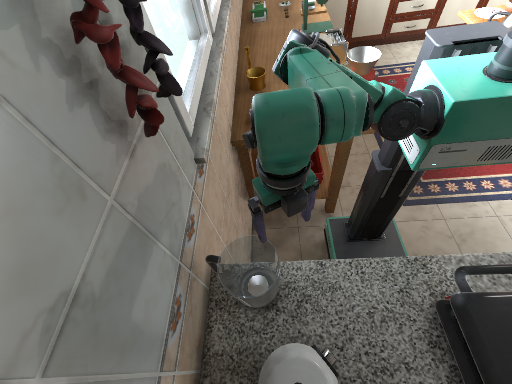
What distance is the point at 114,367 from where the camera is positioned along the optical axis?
1.062ft

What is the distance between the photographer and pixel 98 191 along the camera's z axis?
12.52 inches

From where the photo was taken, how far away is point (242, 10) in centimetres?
216.6

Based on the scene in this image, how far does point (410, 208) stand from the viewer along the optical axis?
175.6cm

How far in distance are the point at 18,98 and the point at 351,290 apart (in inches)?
29.20

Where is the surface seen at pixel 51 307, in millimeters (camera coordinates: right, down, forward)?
(-202, 114, 243)

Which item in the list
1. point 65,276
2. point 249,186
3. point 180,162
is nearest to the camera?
point 65,276

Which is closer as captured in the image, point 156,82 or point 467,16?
point 156,82

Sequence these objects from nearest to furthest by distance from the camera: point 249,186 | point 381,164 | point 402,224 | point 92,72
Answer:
point 92,72
point 381,164
point 249,186
point 402,224

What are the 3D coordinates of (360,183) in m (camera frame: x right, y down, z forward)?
(0.820, -0.067, 1.929)

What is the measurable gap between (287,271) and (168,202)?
0.40m

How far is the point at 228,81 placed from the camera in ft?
4.26

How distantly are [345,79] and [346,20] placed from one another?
3.25 metres

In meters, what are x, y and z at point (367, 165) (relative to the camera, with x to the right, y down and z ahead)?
(0.916, -0.218, 2.021)

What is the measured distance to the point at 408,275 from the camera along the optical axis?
0.67 metres

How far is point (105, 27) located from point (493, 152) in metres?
0.79

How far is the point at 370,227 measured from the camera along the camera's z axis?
1296mm

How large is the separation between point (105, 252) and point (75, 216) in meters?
0.07

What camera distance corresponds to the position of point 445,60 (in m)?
0.55

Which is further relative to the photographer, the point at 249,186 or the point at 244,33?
the point at 244,33

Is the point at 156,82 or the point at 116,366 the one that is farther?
the point at 156,82

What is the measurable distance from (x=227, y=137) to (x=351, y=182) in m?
1.20

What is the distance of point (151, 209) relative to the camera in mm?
443
